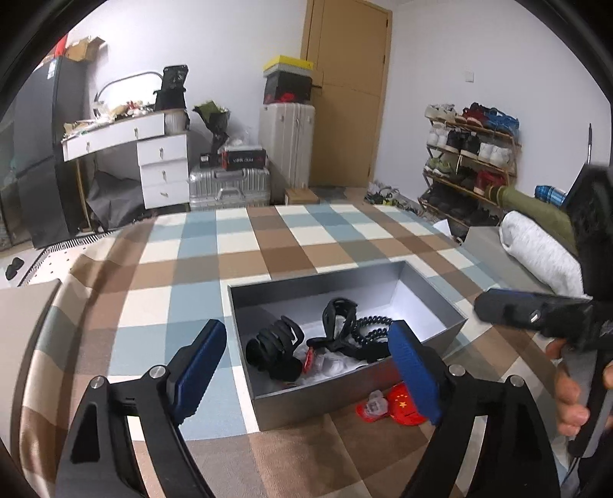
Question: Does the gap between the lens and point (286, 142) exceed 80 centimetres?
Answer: Yes

